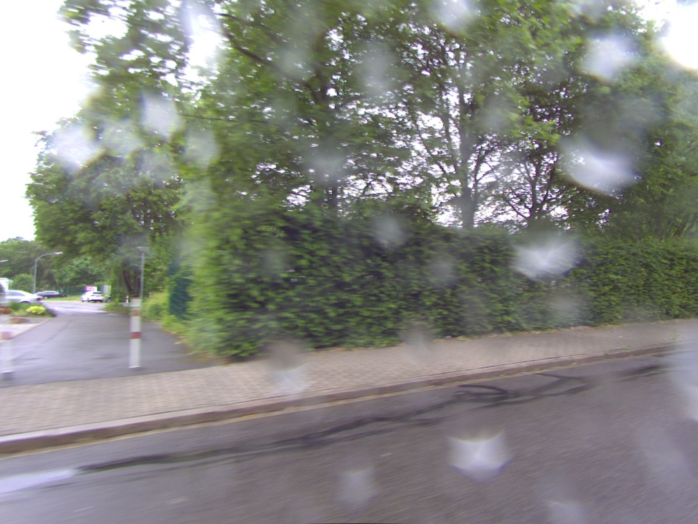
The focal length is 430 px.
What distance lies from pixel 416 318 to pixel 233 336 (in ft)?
11.7

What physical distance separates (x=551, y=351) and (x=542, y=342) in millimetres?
845

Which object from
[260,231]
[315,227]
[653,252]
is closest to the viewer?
[260,231]

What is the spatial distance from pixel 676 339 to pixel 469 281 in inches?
182

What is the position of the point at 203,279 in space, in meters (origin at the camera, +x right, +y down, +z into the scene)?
(-2.64, 0.31, 7.90)

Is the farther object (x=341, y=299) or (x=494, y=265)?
(x=494, y=265)

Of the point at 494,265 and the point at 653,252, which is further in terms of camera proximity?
the point at 653,252

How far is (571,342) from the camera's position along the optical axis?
8.37m

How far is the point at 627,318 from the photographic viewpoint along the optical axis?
11859 millimetres

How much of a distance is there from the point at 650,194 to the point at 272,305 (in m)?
12.7

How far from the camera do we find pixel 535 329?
386 inches

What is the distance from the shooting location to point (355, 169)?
31.9 feet

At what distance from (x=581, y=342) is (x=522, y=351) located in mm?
1933

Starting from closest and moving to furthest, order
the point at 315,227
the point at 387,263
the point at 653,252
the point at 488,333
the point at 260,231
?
the point at 260,231
the point at 315,227
the point at 387,263
the point at 488,333
the point at 653,252

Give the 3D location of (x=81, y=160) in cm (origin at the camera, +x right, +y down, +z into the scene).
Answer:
(-1462, -533, 2393)

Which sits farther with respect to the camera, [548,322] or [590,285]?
[590,285]

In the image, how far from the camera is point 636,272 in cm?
1217

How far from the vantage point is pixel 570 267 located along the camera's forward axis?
10.7m

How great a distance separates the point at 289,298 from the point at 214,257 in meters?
1.39

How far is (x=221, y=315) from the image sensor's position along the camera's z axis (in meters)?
6.90

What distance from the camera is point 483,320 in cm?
923

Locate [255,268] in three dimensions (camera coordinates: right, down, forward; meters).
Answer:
(-1.49, 0.10, 6.94)

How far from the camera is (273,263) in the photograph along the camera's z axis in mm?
7048
